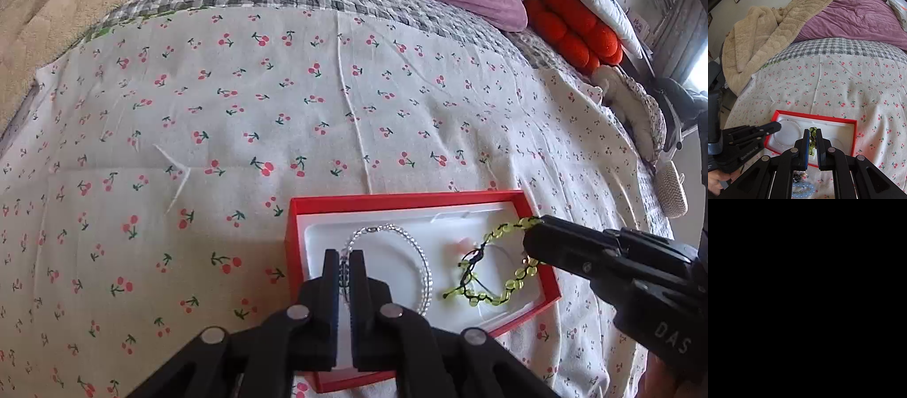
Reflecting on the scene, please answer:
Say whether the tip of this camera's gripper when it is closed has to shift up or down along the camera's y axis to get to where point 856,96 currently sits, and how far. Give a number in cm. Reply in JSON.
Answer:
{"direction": "up", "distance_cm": 5.8}

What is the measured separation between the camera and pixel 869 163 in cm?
4.6

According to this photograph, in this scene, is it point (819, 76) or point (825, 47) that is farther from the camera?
point (825, 47)

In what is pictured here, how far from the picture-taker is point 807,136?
3.63 inches

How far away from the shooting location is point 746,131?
0.148 m

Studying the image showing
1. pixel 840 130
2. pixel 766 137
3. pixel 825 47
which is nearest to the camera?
pixel 840 130

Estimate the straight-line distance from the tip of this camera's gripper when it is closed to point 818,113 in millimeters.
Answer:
111

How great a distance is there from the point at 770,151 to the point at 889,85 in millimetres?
382

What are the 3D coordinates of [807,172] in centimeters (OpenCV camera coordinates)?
(-0.2, 15.4, 15.8)

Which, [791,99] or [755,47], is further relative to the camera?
[755,47]

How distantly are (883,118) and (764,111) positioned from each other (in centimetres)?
34.8

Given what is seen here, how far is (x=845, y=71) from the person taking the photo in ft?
0.909

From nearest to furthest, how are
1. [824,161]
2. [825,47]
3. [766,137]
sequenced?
[824,161] → [766,137] → [825,47]

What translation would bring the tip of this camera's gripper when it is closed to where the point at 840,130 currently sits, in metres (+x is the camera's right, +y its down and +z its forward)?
(0.052, 0.009, 0.034)

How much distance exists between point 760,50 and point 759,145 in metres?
0.605

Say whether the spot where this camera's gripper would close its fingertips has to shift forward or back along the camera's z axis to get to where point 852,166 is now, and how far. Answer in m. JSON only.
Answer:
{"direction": "back", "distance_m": 0.072}

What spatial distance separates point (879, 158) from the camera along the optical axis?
11.9cm

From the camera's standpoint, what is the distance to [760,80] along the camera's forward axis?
1.424 ft

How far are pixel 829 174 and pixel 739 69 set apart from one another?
0.780 metres

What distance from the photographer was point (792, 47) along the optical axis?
44.7 cm

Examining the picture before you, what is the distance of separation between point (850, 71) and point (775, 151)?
30.5 cm

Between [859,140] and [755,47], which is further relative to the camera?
[755,47]

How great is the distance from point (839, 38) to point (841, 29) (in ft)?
0.259

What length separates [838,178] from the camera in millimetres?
39

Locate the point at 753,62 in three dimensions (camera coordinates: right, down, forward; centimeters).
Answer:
(-33.8, -23.8, 48.6)

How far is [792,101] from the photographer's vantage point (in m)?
0.280

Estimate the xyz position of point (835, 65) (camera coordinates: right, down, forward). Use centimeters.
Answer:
(8.9, -11.5, 28.7)
